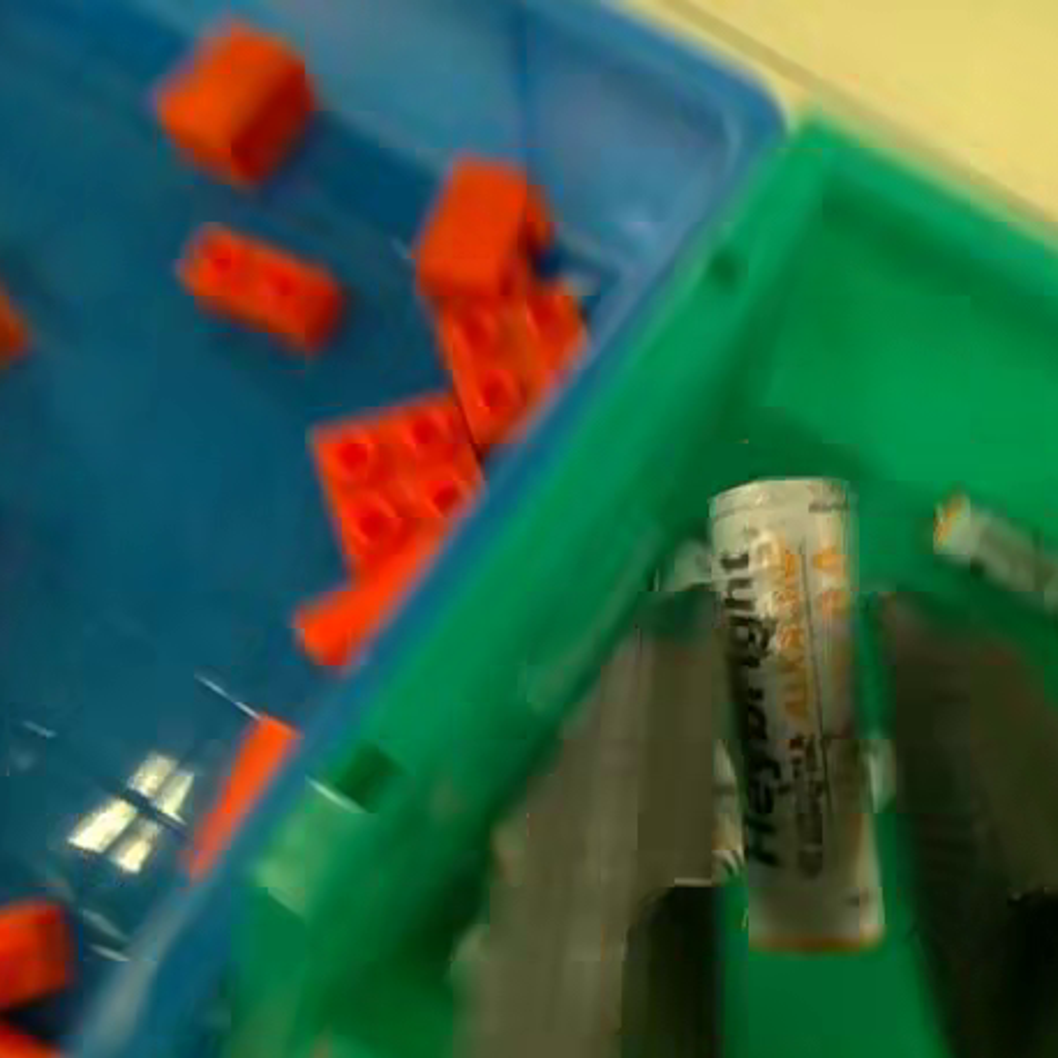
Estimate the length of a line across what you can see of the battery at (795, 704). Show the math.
Physical size ≈ 4.9 cm
Endpoints: (776, 481), (816, 951)
Size in pixels = sqrt((816 - 776)^2 + (951 - 481)^2) = 472 px
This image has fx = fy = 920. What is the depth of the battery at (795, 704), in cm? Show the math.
Distance = focal length * physical size / size in pixels = 920 * 4.9 / 472 = 9.6 cm
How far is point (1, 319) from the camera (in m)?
0.208
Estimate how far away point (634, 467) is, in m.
0.138
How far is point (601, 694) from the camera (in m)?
0.076
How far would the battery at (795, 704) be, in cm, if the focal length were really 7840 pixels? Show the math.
Distance = focal length * physical size / size in pixels = 7840 * 4.9 / 472 = 81.4 cm
